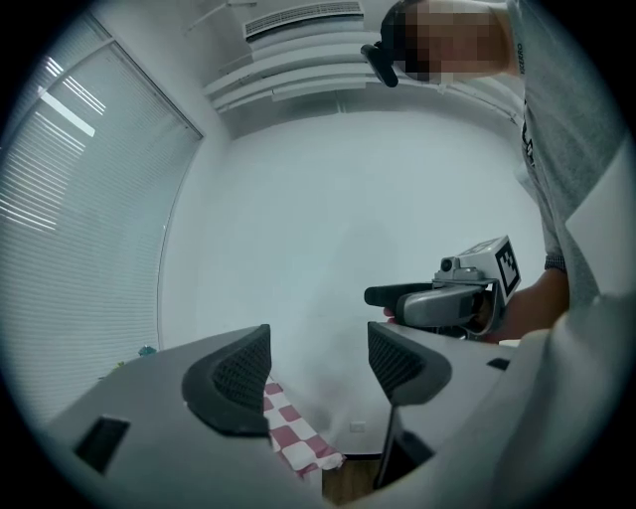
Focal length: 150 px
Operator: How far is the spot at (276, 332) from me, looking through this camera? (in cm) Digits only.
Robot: 72.9
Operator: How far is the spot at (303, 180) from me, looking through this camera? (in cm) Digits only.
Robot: 91.5
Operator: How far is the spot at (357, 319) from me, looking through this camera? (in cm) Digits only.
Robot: 68.1
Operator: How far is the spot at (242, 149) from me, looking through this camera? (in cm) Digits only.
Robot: 112.6
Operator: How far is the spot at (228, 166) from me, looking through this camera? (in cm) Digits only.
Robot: 110.2
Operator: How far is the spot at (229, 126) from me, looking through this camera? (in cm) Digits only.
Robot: 111.9
